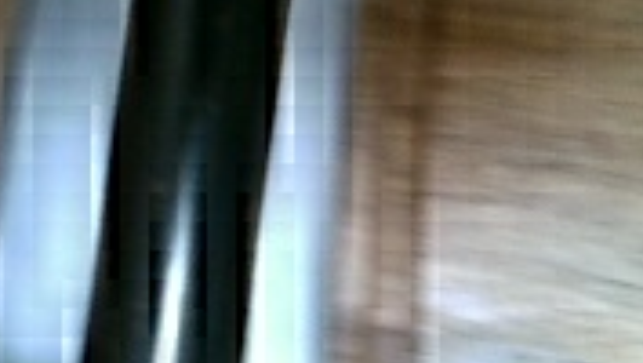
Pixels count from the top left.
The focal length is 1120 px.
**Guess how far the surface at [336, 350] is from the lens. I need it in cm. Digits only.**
21.3

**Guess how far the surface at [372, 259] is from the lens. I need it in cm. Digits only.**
21.3

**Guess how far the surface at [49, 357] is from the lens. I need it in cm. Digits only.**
21.6

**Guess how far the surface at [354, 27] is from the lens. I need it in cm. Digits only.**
21.8

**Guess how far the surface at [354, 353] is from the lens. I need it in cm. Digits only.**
21.2

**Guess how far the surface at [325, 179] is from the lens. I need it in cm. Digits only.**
21.7

